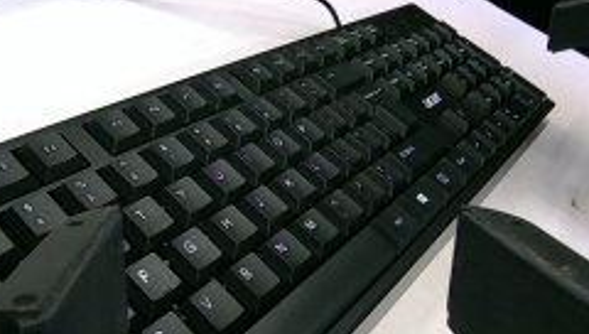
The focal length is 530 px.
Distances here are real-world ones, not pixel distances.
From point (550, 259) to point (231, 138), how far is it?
0.522 ft

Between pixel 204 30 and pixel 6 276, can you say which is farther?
pixel 204 30

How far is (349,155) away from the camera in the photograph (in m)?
0.242

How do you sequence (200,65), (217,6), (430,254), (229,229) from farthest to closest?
1. (217,6)
2. (200,65)
3. (430,254)
4. (229,229)

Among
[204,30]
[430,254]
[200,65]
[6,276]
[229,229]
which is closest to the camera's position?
[6,276]

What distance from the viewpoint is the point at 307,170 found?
225 mm

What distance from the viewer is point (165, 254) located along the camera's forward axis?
17.1cm

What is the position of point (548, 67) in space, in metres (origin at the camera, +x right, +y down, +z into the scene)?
(0.215, -0.084, 0.482)

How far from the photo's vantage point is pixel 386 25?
369mm

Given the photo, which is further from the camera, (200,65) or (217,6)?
(217,6)

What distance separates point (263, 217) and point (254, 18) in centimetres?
19.7

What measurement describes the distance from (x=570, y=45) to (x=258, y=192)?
8.17 inches

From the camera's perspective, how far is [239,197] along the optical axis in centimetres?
20.4

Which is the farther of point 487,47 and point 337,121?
point 487,47

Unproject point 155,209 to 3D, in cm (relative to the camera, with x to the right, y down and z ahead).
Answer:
(-4.7, 1.5, 17.7)

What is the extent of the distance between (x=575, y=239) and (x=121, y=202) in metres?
0.247

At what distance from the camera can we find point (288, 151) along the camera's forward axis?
22.8cm

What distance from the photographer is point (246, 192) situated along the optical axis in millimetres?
207

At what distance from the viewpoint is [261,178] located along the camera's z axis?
0.700ft

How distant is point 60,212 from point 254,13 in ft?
0.767

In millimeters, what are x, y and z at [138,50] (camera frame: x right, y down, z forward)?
(-83, -62, 282)

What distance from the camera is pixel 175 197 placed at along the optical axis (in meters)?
0.185

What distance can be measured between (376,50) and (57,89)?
0.188 m
